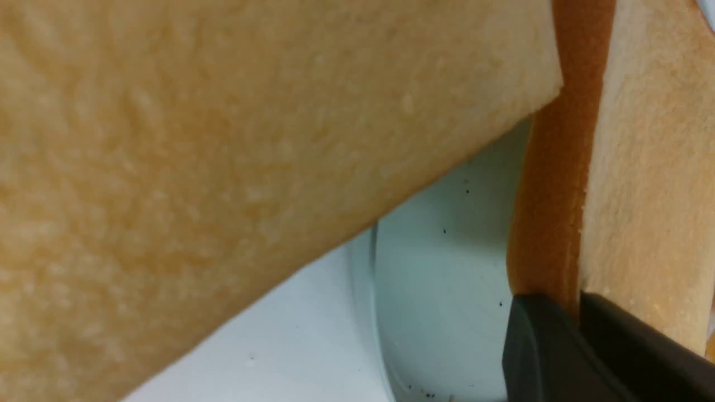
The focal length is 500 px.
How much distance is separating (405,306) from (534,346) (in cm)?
6.2

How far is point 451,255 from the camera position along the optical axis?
16.3cm

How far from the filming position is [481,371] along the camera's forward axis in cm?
18.6

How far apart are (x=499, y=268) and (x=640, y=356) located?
0.087 m

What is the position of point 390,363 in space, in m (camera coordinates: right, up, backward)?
(0.009, -0.048, -0.155)

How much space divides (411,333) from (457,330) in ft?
0.073

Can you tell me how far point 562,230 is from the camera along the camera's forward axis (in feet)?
0.360

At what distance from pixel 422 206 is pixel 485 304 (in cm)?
5.1

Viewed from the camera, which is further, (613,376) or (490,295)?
(490,295)

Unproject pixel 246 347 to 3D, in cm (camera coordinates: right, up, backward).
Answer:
(-2.9, -3.7, -13.1)

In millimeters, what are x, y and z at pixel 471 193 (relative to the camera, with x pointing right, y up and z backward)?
(36, 4, -162)

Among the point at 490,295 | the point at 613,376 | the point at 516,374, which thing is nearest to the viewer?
the point at 613,376

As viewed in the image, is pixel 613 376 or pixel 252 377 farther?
pixel 252 377

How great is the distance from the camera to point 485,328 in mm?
181

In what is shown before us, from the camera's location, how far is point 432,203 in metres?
0.153

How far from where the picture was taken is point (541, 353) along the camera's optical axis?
0.303ft

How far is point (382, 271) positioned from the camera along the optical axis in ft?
0.479

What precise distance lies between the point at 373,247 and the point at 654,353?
0.073 meters

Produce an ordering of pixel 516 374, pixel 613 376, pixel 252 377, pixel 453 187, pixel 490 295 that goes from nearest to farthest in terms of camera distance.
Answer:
pixel 613 376 → pixel 516 374 → pixel 252 377 → pixel 453 187 → pixel 490 295

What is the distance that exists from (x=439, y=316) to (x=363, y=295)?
0.105ft

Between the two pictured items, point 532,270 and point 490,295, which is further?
point 490,295

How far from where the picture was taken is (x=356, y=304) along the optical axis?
0.151 metres

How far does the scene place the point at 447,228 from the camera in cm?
15.9
